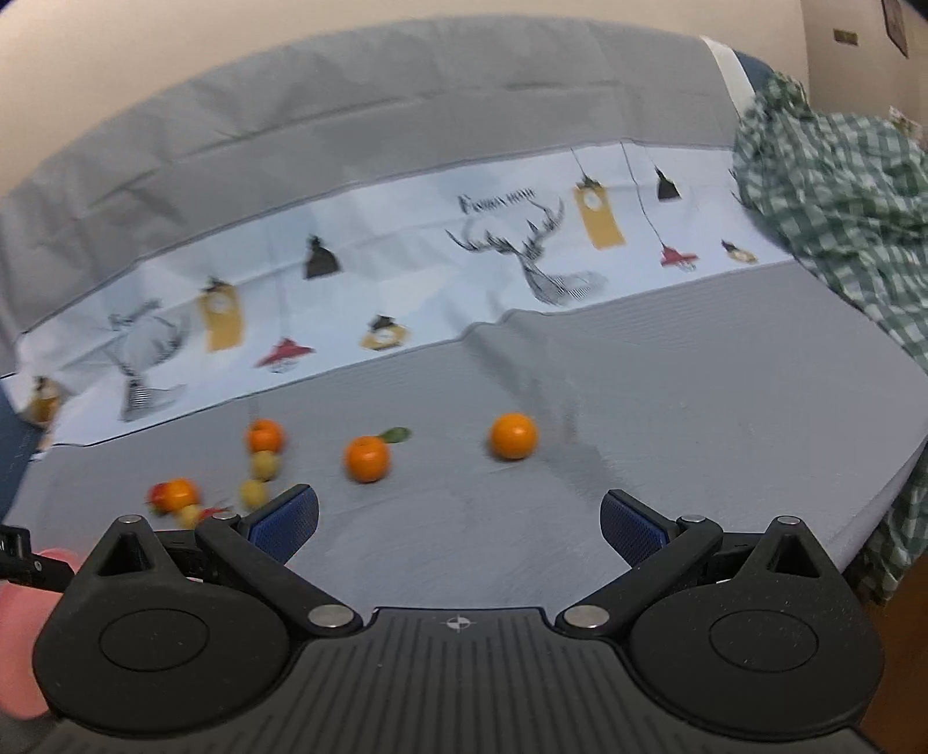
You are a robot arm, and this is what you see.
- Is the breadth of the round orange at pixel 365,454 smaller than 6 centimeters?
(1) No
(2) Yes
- (2)
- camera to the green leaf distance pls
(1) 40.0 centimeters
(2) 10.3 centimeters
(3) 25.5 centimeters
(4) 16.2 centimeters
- (1)
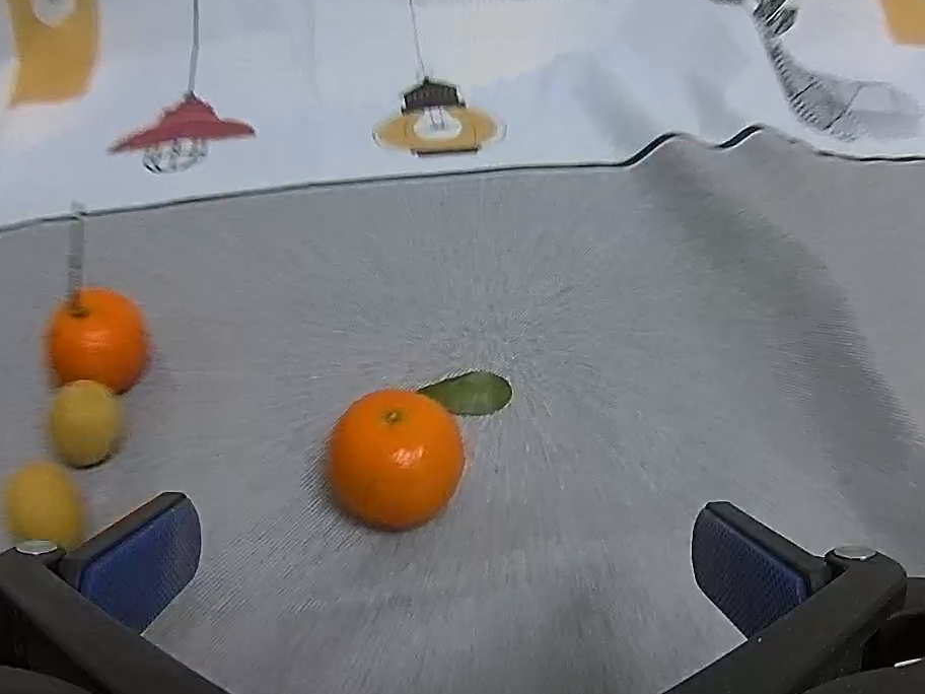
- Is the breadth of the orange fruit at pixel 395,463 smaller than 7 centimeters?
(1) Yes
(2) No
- (1)
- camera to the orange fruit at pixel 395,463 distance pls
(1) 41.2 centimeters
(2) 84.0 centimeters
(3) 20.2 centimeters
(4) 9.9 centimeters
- (3)
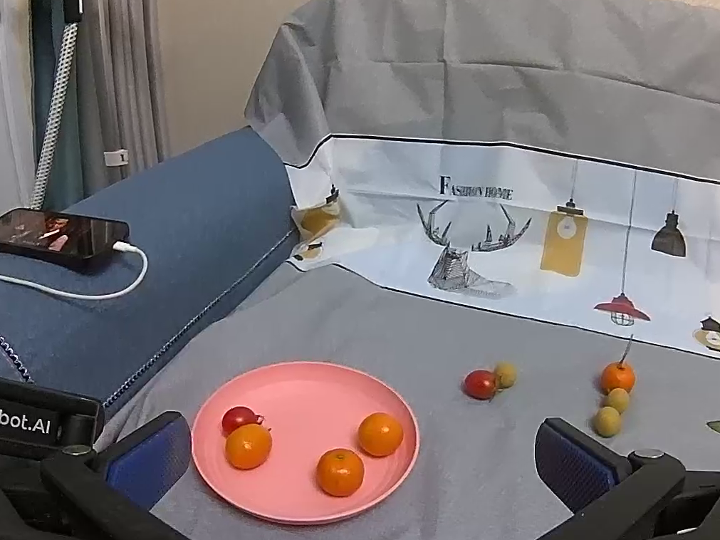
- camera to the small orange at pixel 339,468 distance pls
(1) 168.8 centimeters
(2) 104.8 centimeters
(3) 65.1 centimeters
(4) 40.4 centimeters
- (4)
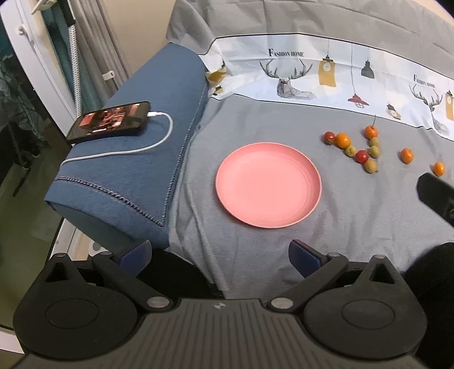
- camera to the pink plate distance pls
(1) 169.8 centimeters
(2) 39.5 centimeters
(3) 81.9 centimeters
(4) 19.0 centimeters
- (2)
